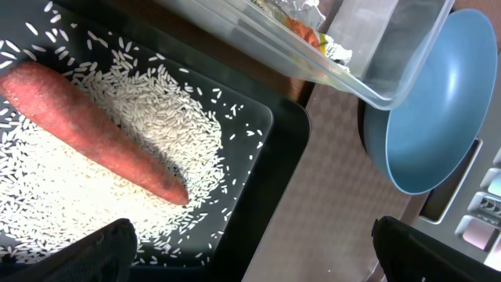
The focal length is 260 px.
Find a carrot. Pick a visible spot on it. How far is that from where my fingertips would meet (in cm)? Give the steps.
Where the fingertips would meet: pixel (249, 231), depth ≈ 9.5 cm
Carrot: pixel (52, 103), depth ≈ 12.9 cm
Ahead = object depth − fingertip depth = 12.9 − 9.5 = 3.4 cm
Right of the fingertips ≈ -10.1 cm
Down from the fingertips ≈ -5.3 cm
Distance = √(ahead² + right² + down²) = √(3.4² + (-10.1)² + (-5.3)²) = 11.9 cm
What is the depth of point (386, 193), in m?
0.357
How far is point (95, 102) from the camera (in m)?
0.160
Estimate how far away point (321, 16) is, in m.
0.208
